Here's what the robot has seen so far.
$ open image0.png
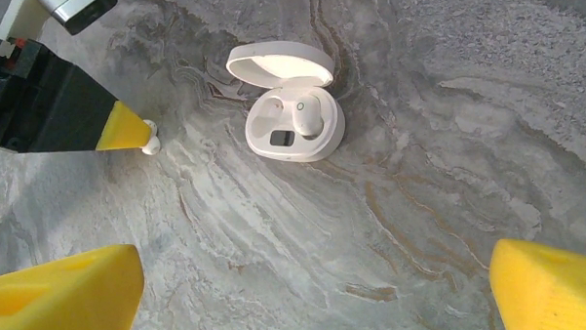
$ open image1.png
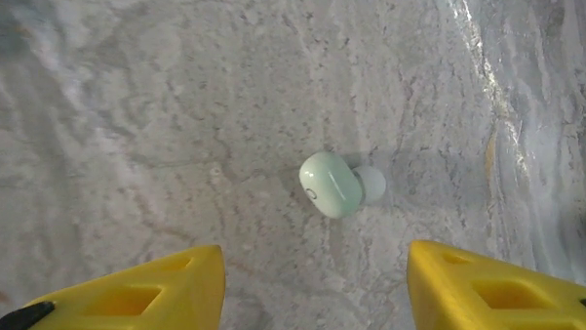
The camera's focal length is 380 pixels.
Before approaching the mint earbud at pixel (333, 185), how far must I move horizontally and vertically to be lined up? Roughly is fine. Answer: Slide 6 millimeters to the right and 4 millimeters up.
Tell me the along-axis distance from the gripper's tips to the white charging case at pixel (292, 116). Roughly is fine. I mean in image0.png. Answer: Looks like 112 millimeters.
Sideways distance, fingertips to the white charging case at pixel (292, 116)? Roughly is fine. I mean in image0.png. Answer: Best guess: 11 millimeters to the left.
